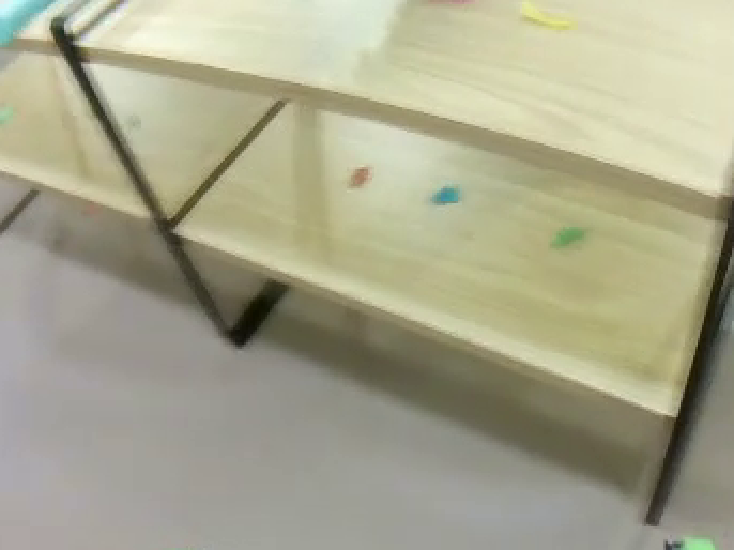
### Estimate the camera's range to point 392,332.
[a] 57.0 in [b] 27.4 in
b

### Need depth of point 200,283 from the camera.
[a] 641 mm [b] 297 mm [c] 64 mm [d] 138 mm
a

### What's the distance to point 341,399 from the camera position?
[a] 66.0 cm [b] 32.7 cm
a

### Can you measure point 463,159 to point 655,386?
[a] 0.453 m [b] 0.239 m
b

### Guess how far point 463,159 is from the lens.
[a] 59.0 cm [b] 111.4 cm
a

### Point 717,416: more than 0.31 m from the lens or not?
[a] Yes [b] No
a

